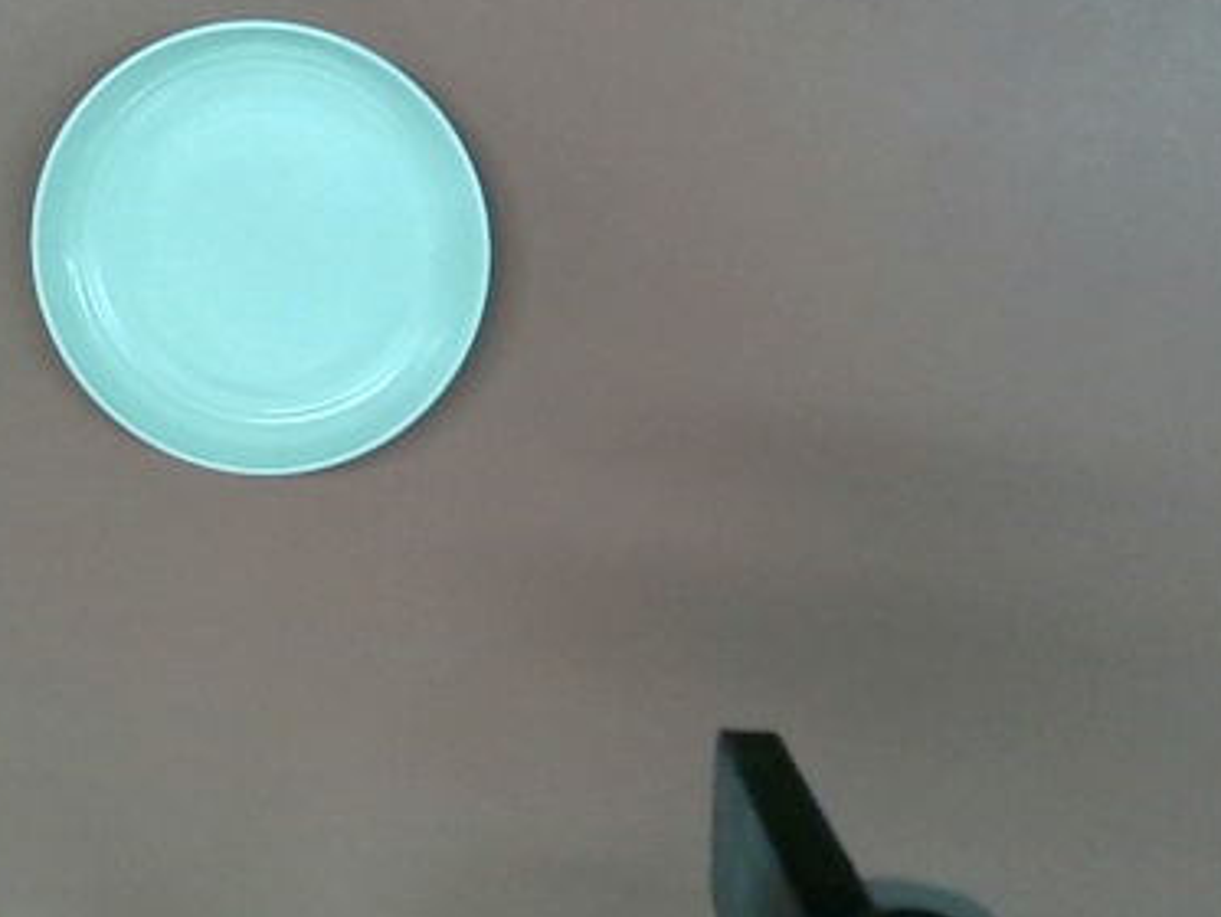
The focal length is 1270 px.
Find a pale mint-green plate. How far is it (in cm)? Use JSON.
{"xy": [256, 234], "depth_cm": 56.8}
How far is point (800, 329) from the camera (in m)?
0.581
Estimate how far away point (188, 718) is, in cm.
61.8
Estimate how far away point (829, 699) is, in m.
0.615
